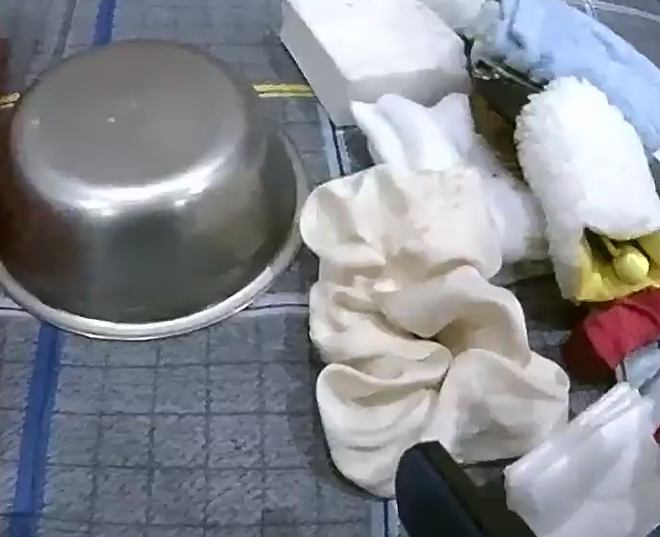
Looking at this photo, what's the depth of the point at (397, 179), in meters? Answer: 0.180 m
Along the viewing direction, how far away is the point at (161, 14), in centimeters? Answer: 27.9 cm
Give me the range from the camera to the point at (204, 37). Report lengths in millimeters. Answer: 274 mm
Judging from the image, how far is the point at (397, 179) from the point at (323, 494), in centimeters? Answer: 9.6 cm
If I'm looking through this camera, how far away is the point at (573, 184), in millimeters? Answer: 178 mm
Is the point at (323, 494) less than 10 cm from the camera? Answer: no
